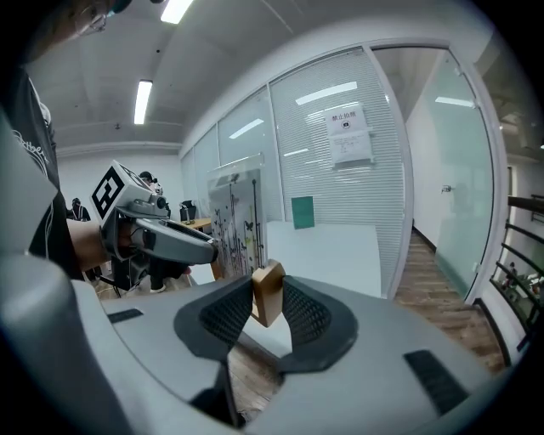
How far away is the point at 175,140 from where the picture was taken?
3018 mm

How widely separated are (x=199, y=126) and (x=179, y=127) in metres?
1.468

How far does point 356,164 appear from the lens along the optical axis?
34.34 inches

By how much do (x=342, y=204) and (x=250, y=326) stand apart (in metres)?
1.071

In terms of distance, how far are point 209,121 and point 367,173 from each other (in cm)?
266.4

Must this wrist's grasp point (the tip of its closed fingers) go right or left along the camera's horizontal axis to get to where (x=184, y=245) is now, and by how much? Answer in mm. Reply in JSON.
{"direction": "left", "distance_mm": 87}

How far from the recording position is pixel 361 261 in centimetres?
45.0

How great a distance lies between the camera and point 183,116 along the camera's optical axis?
2573mm

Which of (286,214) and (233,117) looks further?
(233,117)

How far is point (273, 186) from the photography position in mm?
1433

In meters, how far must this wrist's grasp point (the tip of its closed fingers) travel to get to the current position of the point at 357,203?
1.106

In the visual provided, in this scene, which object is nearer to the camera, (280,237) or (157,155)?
(280,237)

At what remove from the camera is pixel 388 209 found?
2.570ft

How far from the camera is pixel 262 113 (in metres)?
1.312

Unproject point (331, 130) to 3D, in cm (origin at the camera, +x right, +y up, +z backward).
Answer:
(52.1, 72.9, -91.7)

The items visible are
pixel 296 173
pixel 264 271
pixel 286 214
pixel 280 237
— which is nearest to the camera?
pixel 264 271

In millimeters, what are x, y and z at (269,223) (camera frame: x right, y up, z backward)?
(-11, -81, -1417)

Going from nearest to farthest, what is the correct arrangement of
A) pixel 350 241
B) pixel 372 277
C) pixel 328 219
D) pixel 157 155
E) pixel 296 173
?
pixel 372 277 < pixel 350 241 < pixel 328 219 < pixel 296 173 < pixel 157 155

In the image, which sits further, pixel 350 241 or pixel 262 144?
pixel 262 144

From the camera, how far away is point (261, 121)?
1346 mm

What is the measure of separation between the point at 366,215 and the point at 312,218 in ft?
1.491

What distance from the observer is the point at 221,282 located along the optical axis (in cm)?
9.5

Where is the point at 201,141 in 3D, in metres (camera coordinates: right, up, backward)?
(-1.457, 1.573, -2.305)

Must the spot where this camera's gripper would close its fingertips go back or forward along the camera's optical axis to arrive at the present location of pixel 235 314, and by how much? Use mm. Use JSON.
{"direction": "back", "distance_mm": 22}

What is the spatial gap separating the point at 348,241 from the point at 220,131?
7.694 ft

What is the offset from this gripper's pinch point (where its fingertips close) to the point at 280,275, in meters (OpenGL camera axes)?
(0.016, -0.003, -0.007)

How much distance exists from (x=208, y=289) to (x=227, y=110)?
2391mm
